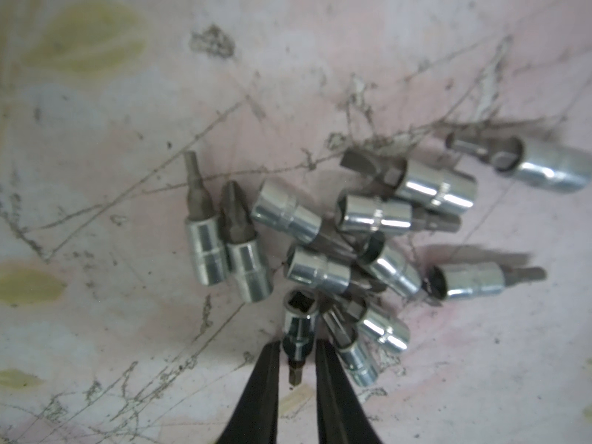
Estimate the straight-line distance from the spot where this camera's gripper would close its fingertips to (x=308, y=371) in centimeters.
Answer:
1.0

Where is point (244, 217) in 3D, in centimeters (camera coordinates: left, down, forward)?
(1.4, -0.1, 6.7)

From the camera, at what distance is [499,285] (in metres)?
0.07

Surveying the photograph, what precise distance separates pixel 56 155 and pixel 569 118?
5.27 inches

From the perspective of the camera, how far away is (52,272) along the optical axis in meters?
0.08

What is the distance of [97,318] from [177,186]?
59 millimetres

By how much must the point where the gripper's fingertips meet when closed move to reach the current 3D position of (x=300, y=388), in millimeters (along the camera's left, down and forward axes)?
(-1, 16, 9)

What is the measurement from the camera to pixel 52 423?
0.377 ft

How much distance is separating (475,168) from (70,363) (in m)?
0.16

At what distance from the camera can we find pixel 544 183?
60 millimetres

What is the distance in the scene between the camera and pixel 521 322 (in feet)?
0.30

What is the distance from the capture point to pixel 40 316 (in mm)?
89

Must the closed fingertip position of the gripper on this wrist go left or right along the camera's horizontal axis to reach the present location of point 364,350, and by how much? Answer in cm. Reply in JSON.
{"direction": "right", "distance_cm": 2.4}

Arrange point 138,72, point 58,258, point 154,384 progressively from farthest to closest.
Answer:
1. point 154,384
2. point 58,258
3. point 138,72

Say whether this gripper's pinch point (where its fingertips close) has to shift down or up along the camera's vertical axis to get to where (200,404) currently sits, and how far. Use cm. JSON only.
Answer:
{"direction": "down", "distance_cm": 2.5}

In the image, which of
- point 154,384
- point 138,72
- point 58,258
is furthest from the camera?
point 154,384

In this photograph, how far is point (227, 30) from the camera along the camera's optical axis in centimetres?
5.5

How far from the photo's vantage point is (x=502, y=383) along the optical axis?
104 mm

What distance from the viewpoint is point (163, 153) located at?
66 millimetres

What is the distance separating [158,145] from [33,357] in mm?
100

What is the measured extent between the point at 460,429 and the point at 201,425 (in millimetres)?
119

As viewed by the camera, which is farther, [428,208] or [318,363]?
[318,363]

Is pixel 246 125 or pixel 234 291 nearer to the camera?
pixel 246 125

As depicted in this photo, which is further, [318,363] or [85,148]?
[318,363]

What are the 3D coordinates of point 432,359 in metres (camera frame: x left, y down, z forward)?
(-0.053, 0.050, 0.098)

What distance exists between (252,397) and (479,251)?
79mm

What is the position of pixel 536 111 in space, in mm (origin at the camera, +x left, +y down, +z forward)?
(-61, -26, 62)
